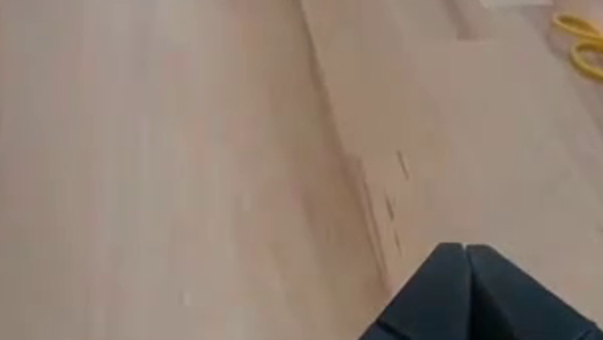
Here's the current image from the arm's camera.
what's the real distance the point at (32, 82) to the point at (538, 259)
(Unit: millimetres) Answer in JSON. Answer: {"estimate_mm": 204}
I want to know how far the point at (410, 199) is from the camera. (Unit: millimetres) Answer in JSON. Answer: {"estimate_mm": 235}
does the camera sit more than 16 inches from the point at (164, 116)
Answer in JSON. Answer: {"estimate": false}
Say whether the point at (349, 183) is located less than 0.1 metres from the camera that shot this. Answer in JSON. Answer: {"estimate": false}
